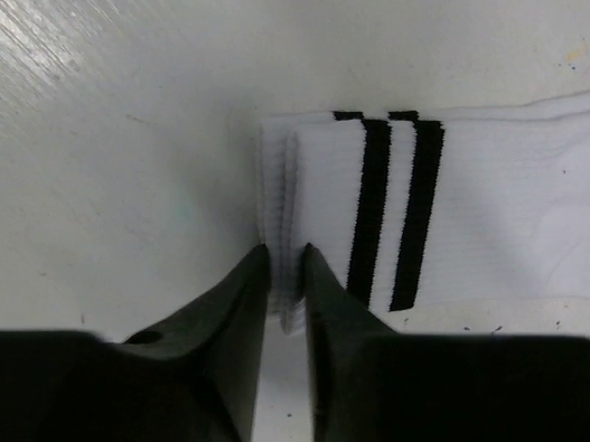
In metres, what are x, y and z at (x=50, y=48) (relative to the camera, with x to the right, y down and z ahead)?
(-0.063, -0.045, 0.112)

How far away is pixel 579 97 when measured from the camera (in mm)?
152

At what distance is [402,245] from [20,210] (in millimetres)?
123

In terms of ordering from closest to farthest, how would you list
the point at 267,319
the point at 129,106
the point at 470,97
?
the point at 129,106, the point at 470,97, the point at 267,319

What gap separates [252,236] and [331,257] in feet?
0.09

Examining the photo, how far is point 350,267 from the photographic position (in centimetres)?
15.6

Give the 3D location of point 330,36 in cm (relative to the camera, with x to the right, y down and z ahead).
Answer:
(1.0, -5.4, 12.5)

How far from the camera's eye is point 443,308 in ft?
0.59

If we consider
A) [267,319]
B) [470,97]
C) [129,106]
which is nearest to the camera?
[129,106]

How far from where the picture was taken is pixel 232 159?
135 mm

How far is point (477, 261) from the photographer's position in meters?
0.17

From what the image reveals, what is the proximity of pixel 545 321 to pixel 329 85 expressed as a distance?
0.15m

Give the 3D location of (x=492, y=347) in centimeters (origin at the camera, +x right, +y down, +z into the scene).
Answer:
(1.5, 1.0, 3.3)

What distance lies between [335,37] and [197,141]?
51mm

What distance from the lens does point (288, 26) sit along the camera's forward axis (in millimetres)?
122

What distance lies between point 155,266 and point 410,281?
0.304 ft

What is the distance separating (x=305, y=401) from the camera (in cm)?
18.6

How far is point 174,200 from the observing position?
0.448ft

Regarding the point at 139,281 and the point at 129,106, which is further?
the point at 139,281

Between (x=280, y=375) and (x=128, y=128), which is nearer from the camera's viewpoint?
(x=128, y=128)

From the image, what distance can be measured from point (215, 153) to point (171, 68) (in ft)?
0.09

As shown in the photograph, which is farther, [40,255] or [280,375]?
[280,375]

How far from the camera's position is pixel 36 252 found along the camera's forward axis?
0.441 ft
